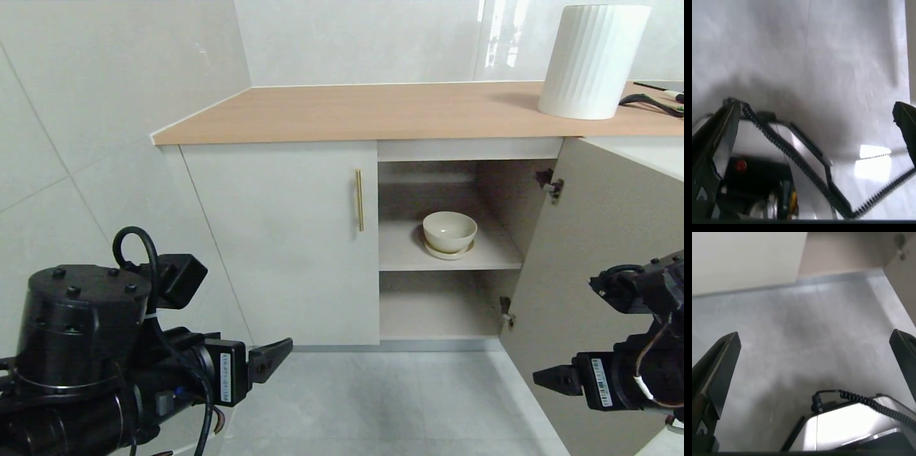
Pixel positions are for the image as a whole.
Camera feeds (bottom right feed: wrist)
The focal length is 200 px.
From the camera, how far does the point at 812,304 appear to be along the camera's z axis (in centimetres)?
85.7

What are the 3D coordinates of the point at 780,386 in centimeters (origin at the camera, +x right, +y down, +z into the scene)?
(-8.7, 15.9, 74.9)

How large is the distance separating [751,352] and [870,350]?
1.585 ft

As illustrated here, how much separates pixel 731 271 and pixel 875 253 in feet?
1.83

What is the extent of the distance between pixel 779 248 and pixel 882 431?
1.864 feet

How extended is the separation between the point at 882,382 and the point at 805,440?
464mm

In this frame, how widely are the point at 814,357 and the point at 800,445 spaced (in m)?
0.36

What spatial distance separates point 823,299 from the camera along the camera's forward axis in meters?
0.87

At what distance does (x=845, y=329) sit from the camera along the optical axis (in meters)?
0.86

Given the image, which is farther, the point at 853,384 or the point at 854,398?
the point at 853,384

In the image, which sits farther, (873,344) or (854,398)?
(873,344)

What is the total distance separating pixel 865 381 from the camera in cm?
82.0

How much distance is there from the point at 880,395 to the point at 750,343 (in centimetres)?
48.1

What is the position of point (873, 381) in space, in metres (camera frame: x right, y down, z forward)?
(0.279, 0.152, 0.826)

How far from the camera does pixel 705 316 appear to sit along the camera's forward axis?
2.475 ft

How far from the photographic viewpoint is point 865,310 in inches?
35.37

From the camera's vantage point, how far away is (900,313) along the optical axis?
92.5cm

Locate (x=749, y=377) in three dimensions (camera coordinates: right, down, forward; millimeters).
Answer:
(-199, 123, 735)

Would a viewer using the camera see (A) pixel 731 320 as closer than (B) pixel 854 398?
No

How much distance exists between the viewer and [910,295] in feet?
2.39

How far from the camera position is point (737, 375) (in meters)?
0.73
